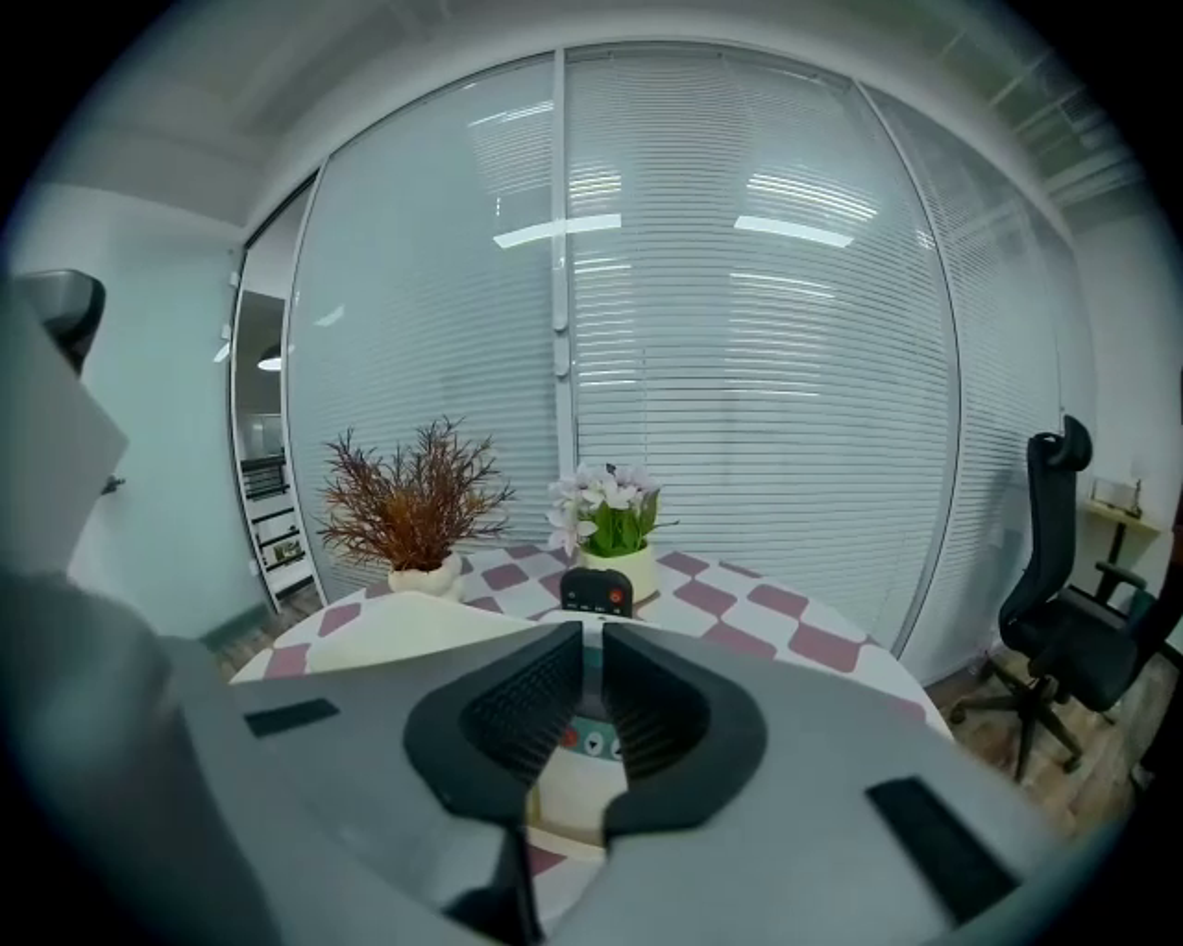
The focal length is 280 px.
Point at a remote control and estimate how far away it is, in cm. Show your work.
Location: (596, 594)
Endpoints: (561, 587), (632, 595)
Apparent span = √((632 - 561)² + (595 - 587)²) = 71 px
Real span ≈ 4.5 cm
Distance = focal length · real span / apparent span = 280 · 4.5 / 71 = 17.7 cm
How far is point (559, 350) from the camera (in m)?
0.58
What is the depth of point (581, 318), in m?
0.58
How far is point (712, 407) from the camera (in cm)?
56.8
